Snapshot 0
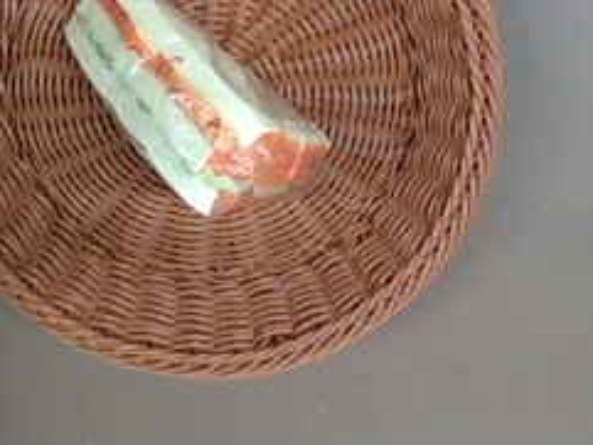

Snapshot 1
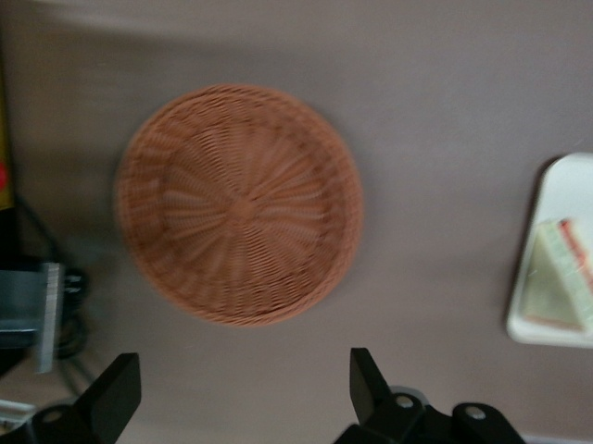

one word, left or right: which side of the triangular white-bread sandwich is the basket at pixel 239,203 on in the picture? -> Left
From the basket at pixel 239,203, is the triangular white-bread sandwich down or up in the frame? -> Down
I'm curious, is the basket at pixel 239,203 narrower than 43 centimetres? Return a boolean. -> True
